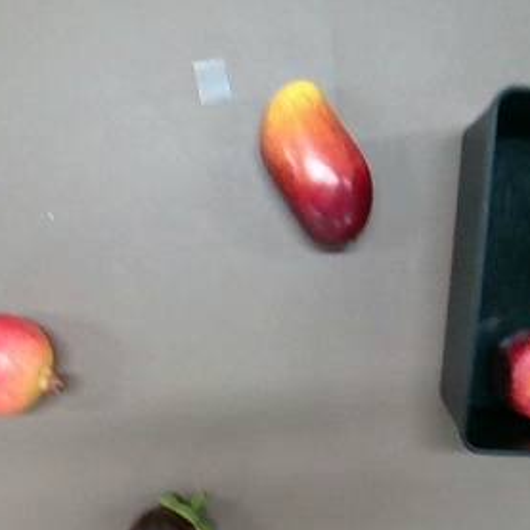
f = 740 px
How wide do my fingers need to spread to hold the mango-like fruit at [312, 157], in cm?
6.3
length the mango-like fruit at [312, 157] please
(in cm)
11.6
